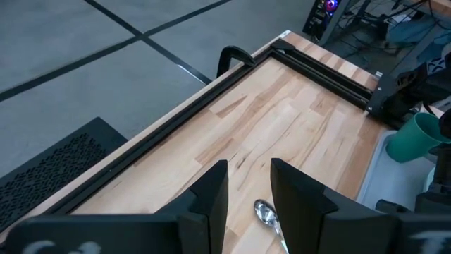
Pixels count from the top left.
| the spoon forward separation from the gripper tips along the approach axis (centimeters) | 22.8 |
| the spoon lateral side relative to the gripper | right |
